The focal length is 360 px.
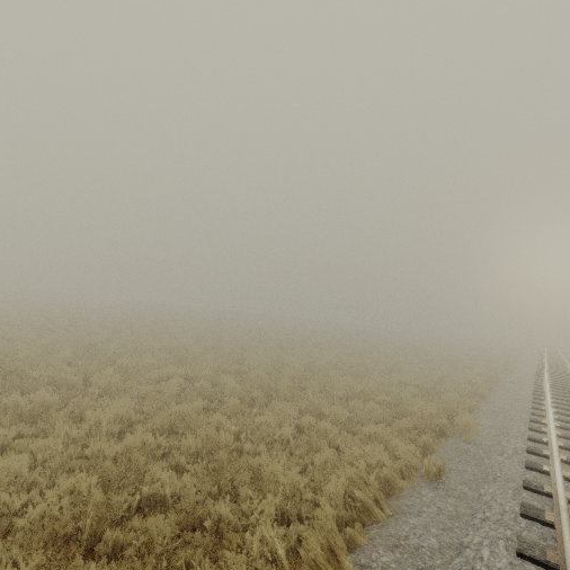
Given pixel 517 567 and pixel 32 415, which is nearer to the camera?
pixel 517 567

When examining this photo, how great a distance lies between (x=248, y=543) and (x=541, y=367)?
2895 cm

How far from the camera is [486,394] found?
14045 mm

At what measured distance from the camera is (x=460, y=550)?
4.36 meters

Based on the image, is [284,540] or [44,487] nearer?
[284,540]

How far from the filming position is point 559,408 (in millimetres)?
12510

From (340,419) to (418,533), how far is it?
15.3 feet

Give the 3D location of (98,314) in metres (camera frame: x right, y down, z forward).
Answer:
(-15.39, 2.57, 29.61)

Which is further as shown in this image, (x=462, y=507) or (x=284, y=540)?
(x=462, y=507)

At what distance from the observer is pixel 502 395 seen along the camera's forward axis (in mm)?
14536

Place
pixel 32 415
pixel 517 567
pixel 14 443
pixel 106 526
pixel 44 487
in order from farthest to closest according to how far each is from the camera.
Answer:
pixel 32 415 > pixel 14 443 > pixel 44 487 > pixel 106 526 > pixel 517 567

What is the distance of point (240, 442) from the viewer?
8.23 meters

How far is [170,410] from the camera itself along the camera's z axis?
27.6ft

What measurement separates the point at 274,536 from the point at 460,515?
2.82 m

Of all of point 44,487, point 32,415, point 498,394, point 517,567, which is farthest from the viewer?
point 498,394

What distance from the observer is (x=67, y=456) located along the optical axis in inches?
231

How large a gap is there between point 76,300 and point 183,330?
1097 inches

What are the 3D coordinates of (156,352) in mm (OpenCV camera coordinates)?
(-6225, 3293, 17314)

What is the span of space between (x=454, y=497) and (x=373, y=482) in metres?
1.52

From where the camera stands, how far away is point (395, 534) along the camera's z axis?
4.56 metres

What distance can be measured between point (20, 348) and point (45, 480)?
10960 millimetres

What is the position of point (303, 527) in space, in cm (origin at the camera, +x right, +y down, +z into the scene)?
(25, 334, 493)
